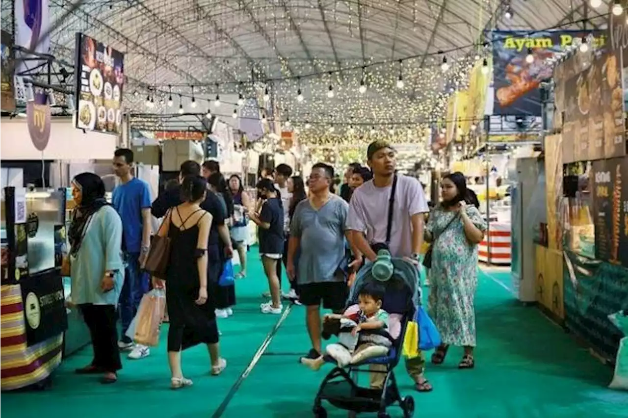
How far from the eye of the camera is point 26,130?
1405cm

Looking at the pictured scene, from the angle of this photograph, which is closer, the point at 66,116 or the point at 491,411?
the point at 491,411

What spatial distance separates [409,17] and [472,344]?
24672 millimetres

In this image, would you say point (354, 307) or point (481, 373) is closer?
point (354, 307)

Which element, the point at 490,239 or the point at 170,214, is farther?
the point at 490,239

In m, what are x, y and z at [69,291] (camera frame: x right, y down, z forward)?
(-1.93, 0.65, 6.62)

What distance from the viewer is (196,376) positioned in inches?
225

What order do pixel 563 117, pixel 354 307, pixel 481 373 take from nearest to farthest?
pixel 354 307, pixel 481 373, pixel 563 117

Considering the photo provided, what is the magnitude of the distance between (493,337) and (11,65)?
4.99 m

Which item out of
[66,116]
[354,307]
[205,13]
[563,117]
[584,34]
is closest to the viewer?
[354,307]

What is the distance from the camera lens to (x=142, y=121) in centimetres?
2102

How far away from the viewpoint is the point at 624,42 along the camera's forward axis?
18.3ft

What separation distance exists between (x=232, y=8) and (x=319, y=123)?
13.1 metres

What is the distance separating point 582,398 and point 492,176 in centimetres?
1465

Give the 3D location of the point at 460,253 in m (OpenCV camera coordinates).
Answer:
(1.03, 0.32, 5.90)

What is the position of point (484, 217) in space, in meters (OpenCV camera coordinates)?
(2.85, 0.13, 13.95)

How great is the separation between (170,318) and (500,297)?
5.42 m

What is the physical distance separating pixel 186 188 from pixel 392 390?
1.82 metres

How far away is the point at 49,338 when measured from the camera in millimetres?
5539

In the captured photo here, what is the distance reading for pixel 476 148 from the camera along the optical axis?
681 inches

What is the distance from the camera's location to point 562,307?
749cm

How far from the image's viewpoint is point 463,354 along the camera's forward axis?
6.29 metres

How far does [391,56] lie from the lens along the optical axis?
37.9m
